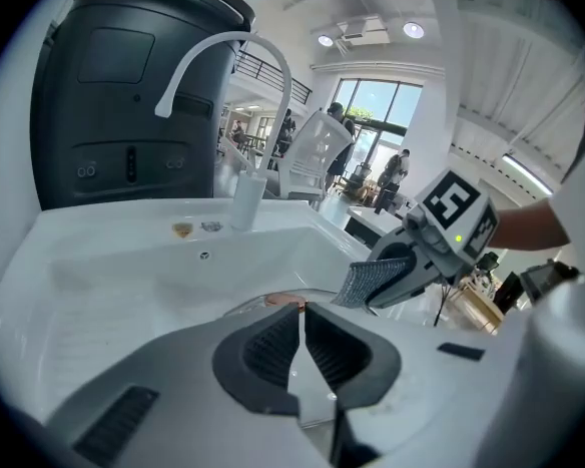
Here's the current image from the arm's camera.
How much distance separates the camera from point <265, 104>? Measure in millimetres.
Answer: ~4652 mm
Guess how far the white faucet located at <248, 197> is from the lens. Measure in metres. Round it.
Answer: ~0.28 m
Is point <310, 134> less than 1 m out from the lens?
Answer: yes
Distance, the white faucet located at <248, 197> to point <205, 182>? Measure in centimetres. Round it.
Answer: ~31 cm
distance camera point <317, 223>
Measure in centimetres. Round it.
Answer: ~46 cm
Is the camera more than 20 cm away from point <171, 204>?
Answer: yes
